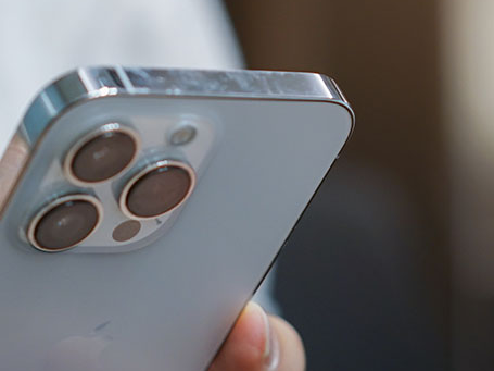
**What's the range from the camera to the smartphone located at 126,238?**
about 35.8 centimetres

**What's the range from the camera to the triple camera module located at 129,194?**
about 34.4 centimetres

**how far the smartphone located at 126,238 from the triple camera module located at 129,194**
about 1.6 centimetres

